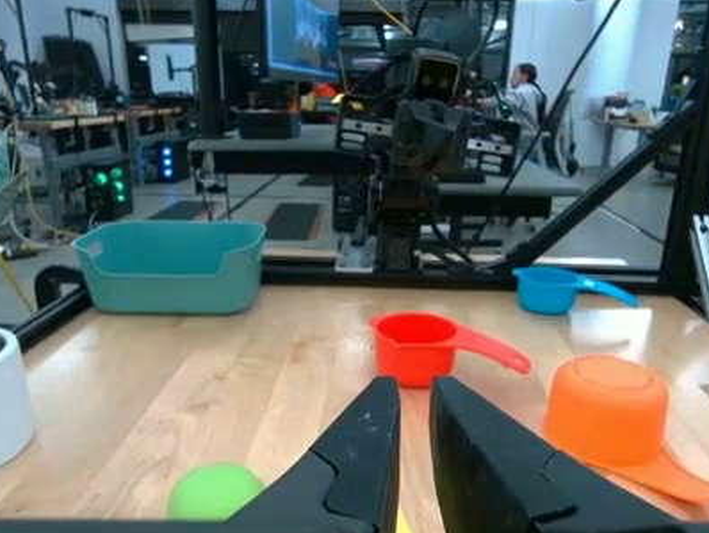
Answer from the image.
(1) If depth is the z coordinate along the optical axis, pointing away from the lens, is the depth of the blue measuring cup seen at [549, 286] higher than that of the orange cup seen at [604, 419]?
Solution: Yes
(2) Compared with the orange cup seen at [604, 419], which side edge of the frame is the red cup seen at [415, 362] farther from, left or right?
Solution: Right
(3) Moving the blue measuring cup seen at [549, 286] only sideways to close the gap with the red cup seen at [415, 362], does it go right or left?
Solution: Left
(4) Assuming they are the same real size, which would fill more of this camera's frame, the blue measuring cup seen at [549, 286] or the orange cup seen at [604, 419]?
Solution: The orange cup
